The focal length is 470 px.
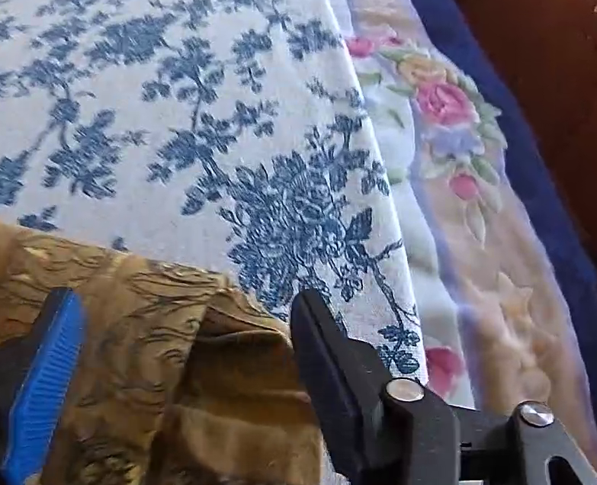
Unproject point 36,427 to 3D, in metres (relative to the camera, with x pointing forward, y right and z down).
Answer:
(0.073, -0.046, 0.036)

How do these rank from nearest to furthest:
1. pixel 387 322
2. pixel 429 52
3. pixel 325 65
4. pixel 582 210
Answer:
1. pixel 387 322
2. pixel 325 65
3. pixel 429 52
4. pixel 582 210

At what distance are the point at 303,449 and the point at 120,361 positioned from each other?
61mm

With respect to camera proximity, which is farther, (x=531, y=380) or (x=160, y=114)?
(x=531, y=380)

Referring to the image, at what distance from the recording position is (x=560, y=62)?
3.796 ft

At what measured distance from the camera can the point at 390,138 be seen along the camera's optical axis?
2.092 ft

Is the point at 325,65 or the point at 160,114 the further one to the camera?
the point at 325,65

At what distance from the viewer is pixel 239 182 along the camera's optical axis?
21.3cm

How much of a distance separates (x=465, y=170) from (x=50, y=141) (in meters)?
0.557

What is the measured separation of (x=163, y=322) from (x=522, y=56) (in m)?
1.562

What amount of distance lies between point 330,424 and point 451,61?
0.881 metres

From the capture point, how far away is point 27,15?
288 mm

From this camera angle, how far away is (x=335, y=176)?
0.225 m

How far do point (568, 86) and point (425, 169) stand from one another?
867mm

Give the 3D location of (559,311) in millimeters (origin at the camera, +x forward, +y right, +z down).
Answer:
(509, 321, 90)

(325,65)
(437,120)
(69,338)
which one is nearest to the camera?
(69,338)

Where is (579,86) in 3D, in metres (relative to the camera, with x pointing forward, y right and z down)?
(1.090, 0.804, -0.383)

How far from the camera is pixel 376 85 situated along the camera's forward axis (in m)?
0.723

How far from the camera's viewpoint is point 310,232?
0.203m

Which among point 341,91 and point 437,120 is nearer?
point 341,91

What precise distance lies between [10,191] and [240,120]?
12.2 centimetres

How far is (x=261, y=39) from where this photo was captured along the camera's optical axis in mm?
292

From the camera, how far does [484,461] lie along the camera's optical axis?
78 mm
